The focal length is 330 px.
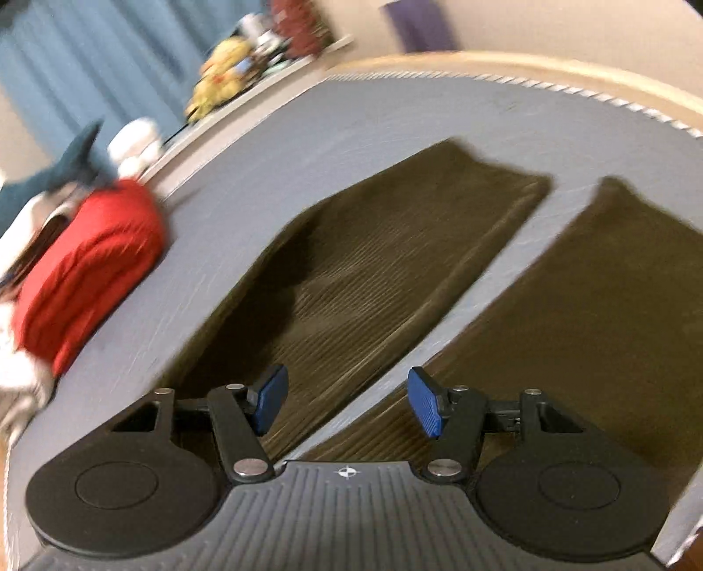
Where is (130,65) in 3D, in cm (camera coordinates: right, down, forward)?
(-118.0, -124.3, 110.6)

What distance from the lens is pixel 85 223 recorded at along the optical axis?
612 mm

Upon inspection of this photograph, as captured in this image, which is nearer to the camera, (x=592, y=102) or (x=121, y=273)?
(x=592, y=102)

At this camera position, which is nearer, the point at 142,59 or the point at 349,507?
the point at 349,507

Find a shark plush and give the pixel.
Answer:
(74, 167)

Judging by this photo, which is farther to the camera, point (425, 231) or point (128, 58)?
point (128, 58)

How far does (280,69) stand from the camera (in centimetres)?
108.2

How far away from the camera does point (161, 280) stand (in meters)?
0.65

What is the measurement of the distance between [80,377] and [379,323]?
31.63 inches

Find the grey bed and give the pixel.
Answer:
(307,145)

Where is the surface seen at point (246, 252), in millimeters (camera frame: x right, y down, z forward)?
(-178, -77, 529)

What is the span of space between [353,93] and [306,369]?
2.900 feet

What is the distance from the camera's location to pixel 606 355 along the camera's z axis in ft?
0.63

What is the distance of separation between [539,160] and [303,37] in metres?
1.16

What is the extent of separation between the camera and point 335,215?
0.39m

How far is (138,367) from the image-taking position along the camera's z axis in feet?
1.59

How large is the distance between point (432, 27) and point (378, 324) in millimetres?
1136

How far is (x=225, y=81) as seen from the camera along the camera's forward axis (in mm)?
1090

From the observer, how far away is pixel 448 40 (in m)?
0.88

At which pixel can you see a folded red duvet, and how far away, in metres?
(88, 272), 0.617 metres
